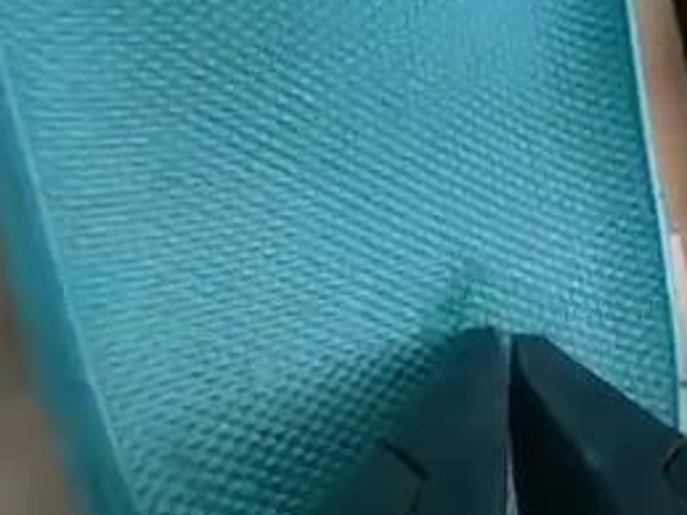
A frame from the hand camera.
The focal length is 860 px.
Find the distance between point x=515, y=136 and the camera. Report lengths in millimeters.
119 mm
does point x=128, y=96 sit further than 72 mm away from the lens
yes
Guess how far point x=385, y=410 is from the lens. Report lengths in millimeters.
108 mm
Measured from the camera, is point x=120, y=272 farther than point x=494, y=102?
no
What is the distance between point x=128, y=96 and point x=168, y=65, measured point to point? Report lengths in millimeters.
6 mm
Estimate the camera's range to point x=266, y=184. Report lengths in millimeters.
105 mm
